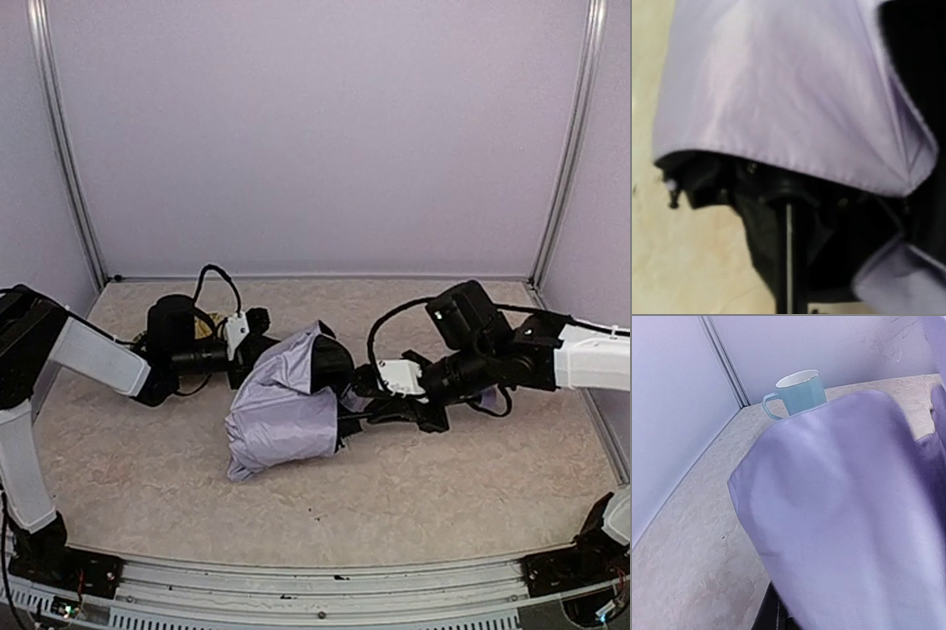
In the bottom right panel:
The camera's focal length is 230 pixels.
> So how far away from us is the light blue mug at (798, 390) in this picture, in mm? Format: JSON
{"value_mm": 367}
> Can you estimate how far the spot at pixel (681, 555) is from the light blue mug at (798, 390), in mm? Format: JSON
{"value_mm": 321}
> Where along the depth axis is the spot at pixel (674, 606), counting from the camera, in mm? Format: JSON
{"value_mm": 236}
